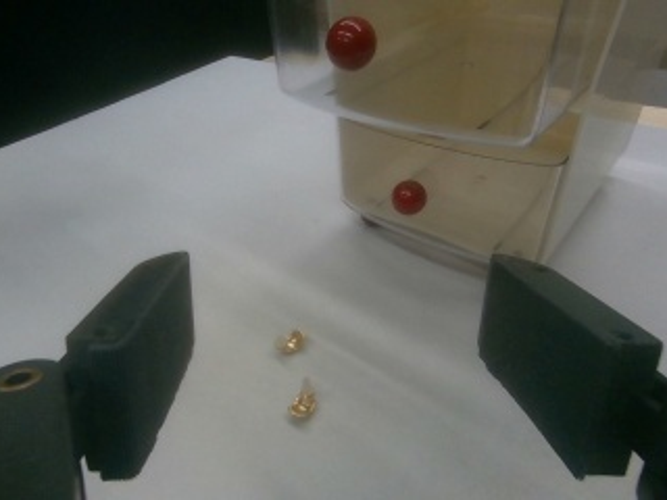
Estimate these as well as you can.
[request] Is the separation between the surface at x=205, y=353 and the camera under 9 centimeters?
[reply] Nope.
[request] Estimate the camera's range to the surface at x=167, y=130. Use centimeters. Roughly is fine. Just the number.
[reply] 46
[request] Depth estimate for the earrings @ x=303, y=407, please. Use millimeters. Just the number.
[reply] 203
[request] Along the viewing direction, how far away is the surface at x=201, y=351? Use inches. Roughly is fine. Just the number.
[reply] 9
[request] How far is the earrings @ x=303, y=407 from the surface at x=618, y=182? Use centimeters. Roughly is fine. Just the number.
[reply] 27
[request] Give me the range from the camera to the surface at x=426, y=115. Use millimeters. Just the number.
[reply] 168
